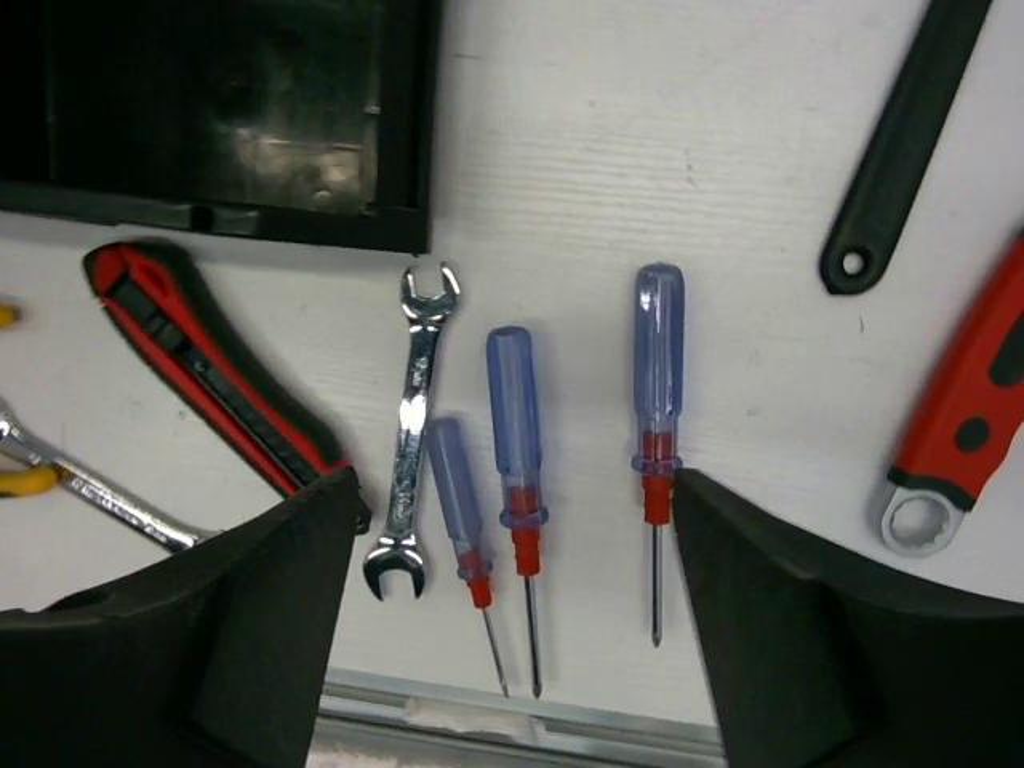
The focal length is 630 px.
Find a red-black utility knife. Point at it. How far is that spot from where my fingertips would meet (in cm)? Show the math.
Where the fingertips would meet: at (511, 487), depth ≈ 14.9 cm
Red-black utility knife: at (216, 376), depth ≈ 25.6 cm
Ahead = object depth - fingertip depth = 25.6 - 14.9 = 10.7 cm
Right of the fingertips ≈ -12.2 cm
Down from the fingertips ≈ -2.8 cm
Total distance = sqrt(ahead^2 + right^2 + down^2) = sqrt(10.7^2 + (-12.2)^2 + (-2.8)^2) = 16.5 cm
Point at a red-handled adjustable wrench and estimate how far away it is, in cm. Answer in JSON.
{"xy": [960, 416], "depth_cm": 23.3}
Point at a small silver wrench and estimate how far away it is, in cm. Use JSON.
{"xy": [416, 408], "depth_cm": 26.3}
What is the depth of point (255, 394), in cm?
25.5
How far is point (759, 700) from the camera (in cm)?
9.6
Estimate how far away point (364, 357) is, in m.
0.264
